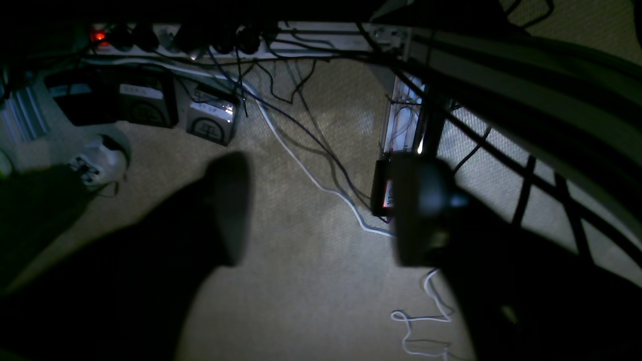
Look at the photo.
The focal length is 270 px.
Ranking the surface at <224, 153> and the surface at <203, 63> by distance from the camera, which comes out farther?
The surface at <224, 153>

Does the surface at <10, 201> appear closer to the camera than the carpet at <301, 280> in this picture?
Yes

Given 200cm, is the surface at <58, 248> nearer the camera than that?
Yes

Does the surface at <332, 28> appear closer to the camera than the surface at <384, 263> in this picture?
Yes

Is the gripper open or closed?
Open

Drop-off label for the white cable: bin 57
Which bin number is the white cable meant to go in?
Bin 57

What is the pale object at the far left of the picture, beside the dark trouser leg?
A shoe

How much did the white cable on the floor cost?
The photo can't show what the cable cost.

